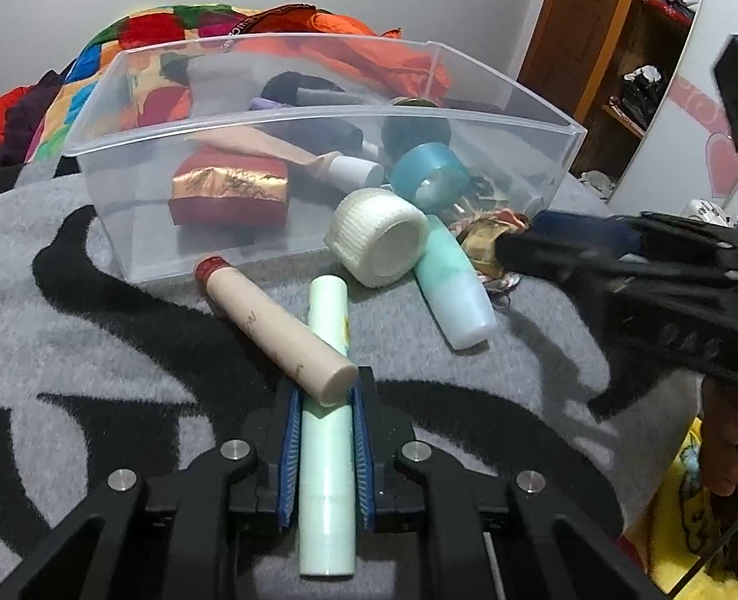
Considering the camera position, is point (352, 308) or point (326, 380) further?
point (352, 308)

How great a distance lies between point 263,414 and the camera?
94 mm

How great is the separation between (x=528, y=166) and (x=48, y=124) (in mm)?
699

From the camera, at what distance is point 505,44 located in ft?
6.186

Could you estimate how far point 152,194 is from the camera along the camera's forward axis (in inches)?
4.51

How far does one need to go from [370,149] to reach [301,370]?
9.0cm

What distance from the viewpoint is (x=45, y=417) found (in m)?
0.091

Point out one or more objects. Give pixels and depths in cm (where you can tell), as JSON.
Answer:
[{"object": "clear plastic bin", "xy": [511, 112]}, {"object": "mint bottle", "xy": [454, 294], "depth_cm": 15.0}, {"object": "white tape roll", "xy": [378, 240], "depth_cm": 14.7}, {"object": "orange cloth", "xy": [346, 23], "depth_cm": 44.2}, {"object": "red cap", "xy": [210, 269], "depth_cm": 13.9}, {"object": "pale green tube", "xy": [326, 477], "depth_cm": 9.4}]

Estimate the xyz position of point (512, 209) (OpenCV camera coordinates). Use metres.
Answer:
(0.090, -0.055, 0.215)

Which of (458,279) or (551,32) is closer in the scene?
(458,279)

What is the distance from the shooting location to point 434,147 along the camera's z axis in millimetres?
152

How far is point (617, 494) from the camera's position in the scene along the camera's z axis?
11.3 cm

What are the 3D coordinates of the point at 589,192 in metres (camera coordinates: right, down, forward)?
(0.218, -0.101, 0.308)

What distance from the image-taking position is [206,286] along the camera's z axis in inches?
5.47

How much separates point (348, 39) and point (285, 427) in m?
0.268

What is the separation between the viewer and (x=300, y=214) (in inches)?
6.05

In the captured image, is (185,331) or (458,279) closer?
(185,331)

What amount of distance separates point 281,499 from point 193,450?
0.048 m
